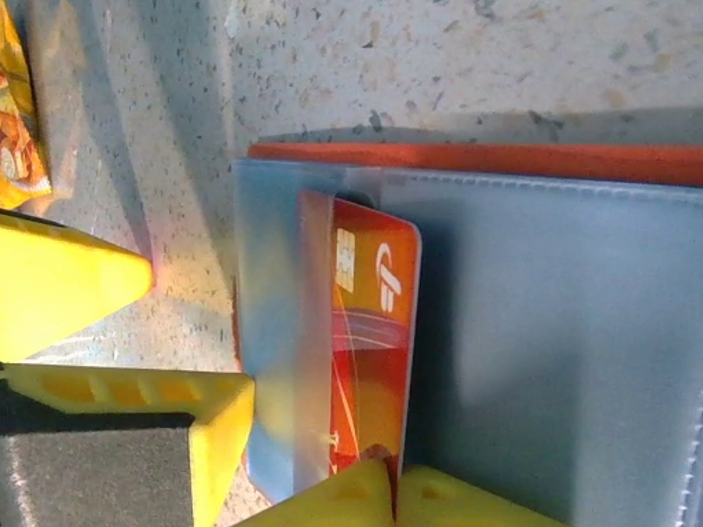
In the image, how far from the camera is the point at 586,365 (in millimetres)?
69

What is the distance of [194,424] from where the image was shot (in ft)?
0.379

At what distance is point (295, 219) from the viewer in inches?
5.05

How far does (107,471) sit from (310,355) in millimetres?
46

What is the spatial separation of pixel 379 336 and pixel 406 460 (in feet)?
0.090

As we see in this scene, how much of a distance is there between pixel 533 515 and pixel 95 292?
7.52 inches

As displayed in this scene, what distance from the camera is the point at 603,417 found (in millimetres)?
68

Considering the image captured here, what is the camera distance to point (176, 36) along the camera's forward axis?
191 millimetres

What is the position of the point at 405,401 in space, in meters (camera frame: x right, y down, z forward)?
(0.009, 0.022, 0.084)

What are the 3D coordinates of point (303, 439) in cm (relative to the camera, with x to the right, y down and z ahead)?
(-1.2, 4.3, 12.9)

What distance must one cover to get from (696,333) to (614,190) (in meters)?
0.020

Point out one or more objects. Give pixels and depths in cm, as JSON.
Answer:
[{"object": "card holder", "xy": [581, 372], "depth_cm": 7.0}]

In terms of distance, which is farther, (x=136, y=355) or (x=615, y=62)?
(x=136, y=355)

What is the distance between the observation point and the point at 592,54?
0.250 ft

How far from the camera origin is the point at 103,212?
0.910 ft

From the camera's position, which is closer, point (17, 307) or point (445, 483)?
point (445, 483)

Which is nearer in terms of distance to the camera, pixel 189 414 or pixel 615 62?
pixel 615 62

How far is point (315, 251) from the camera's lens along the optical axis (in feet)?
0.387
